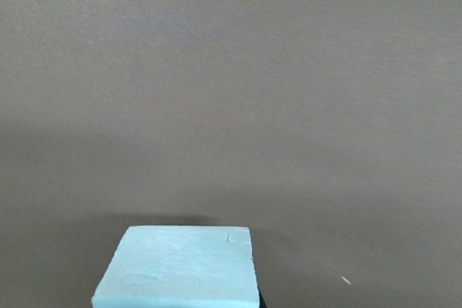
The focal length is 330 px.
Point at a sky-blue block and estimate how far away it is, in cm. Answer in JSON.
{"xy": [175, 300], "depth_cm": 12.2}
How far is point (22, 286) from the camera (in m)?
0.218
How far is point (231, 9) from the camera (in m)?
0.174
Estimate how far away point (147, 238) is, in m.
0.159
